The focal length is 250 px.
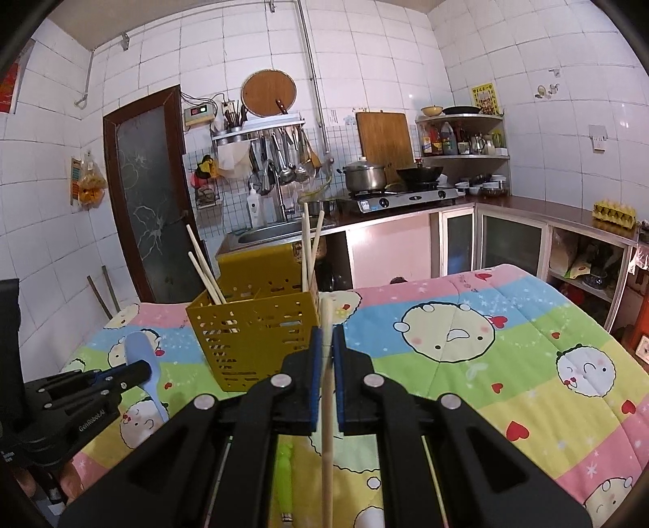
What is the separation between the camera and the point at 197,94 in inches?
47.26

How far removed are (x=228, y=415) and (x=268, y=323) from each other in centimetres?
19.8

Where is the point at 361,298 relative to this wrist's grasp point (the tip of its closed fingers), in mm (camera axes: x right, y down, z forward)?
(64, 22, 326)

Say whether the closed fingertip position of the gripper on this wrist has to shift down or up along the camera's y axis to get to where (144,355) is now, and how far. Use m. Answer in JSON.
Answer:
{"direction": "down", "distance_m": 0.042}

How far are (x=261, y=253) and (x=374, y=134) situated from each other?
1654 millimetres

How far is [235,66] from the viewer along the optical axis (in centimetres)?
120.7

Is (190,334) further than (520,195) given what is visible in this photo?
No

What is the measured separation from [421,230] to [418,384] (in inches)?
49.08

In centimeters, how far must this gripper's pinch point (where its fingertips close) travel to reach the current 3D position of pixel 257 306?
14.1

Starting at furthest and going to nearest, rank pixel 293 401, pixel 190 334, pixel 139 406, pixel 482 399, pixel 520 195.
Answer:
pixel 520 195, pixel 190 334, pixel 139 406, pixel 482 399, pixel 293 401

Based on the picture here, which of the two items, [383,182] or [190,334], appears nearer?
[190,334]

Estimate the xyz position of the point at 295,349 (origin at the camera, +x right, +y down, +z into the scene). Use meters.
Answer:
(-0.034, 0.093, 0.268)

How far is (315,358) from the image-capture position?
90 mm

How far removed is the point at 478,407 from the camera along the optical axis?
19.4 centimetres

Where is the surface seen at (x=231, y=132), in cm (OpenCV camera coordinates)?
(-57.3, -81.2, 128.7)

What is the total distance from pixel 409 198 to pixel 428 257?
0.397m

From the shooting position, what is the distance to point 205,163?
3.977 feet

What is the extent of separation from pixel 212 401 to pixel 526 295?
46.7cm

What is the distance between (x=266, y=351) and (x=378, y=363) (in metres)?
0.143

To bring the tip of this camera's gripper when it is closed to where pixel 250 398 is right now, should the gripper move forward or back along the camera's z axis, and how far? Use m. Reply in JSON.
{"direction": "back", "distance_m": 0.065}

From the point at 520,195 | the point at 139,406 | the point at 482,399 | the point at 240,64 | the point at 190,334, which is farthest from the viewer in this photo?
the point at 520,195

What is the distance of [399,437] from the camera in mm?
49

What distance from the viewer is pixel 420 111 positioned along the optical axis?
1.672 metres

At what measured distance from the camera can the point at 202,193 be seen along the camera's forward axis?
1.278 meters

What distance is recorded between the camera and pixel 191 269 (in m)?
1.558

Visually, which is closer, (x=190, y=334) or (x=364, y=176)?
(x=190, y=334)

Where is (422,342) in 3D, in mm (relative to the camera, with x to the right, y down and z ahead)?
(134, 105, 318)
